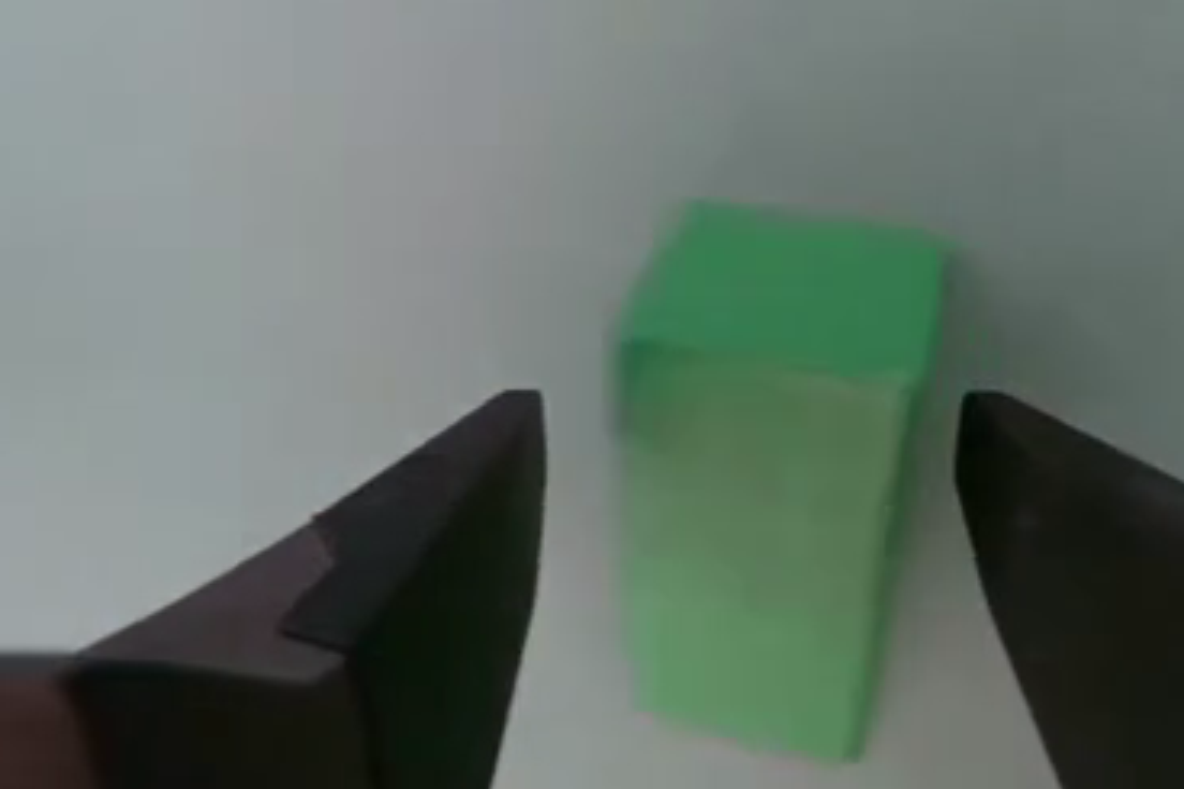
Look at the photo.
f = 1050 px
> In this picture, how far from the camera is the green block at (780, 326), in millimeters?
Roughly 101 mm from the viewpoint.
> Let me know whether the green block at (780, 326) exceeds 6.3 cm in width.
Nope.
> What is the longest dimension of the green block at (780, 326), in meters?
It's 0.060 m long.
